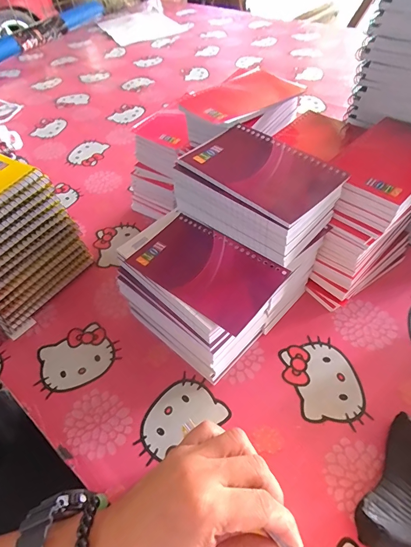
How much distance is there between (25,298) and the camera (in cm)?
41.4

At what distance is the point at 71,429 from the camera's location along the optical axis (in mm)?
341

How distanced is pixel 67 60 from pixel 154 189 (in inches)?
30.18

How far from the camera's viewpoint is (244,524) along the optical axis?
19.5 centimetres

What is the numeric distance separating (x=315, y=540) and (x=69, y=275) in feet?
1.254

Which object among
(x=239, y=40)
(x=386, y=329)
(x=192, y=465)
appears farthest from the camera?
(x=239, y=40)

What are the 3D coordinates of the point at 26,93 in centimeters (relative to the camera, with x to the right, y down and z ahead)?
(-46.7, -47.0, 91.1)

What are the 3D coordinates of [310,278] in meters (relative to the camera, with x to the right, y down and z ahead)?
(0.122, 0.006, 0.406)

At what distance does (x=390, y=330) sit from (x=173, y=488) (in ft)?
0.960

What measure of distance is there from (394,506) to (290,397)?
0.113 m

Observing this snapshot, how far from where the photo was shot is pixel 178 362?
37.5cm

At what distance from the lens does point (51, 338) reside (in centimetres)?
41.0

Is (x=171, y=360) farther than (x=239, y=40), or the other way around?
(x=239, y=40)

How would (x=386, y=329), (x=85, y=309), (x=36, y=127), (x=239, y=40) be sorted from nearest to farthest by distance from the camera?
(x=386, y=329) → (x=85, y=309) → (x=36, y=127) → (x=239, y=40)

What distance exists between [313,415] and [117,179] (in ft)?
1.555

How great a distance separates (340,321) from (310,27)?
3.360 ft

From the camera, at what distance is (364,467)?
303 millimetres

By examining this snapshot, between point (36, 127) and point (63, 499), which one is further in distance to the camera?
point (36, 127)

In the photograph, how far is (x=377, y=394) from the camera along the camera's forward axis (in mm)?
338

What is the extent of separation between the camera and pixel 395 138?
38.1 cm

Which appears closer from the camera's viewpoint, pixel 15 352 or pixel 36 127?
pixel 15 352

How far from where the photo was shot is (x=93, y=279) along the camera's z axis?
46.3 cm

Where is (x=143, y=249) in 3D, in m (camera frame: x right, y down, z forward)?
(-0.060, -0.023, 0.333)
